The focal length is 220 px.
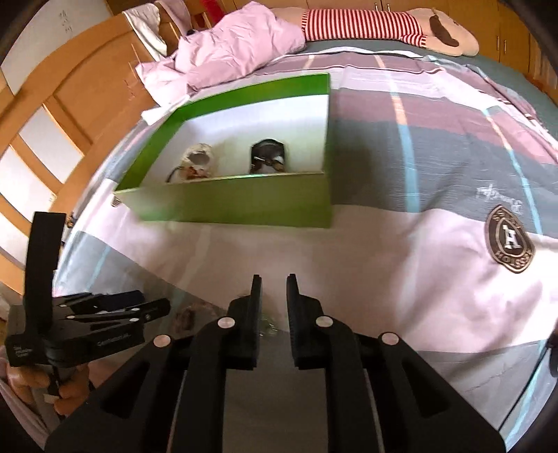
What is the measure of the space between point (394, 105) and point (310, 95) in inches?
5.70

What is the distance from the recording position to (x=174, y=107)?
469 millimetres

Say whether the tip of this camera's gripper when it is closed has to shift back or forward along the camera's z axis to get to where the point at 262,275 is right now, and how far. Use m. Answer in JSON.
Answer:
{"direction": "forward", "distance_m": 0.061}

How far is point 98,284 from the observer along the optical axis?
250mm

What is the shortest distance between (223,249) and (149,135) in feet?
1.309

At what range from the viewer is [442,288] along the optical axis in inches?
5.18

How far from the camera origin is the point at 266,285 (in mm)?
184

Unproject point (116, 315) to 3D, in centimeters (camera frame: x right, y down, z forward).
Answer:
(-12.1, 6.7, 12.1)

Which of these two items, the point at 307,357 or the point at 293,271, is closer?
the point at 307,357

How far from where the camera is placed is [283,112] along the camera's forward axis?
300mm

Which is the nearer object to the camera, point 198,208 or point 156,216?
point 198,208

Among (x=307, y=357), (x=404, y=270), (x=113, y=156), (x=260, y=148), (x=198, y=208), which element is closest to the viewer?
(x=307, y=357)

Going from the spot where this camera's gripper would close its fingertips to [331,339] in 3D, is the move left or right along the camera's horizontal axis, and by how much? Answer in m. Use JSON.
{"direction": "right", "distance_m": 0.018}

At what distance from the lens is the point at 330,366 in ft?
0.179

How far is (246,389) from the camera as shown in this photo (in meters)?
0.138

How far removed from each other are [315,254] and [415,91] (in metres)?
0.378

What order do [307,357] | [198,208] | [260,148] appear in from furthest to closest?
[260,148] → [198,208] → [307,357]

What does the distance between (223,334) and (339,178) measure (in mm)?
198

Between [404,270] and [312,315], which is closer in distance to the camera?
[312,315]

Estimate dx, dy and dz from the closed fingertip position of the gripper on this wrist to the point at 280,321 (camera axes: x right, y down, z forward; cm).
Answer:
(0.3, 4.0, 3.5)

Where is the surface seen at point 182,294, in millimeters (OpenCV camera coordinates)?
(-96, 70, 201)

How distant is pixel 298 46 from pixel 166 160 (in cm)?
59.0

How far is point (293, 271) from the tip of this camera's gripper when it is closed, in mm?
56

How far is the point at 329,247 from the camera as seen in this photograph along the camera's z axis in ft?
0.609

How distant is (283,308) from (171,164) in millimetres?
300

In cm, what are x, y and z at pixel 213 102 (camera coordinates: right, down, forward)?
(-10.2, -20.7, 30.3)

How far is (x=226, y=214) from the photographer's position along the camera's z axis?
0.703 ft
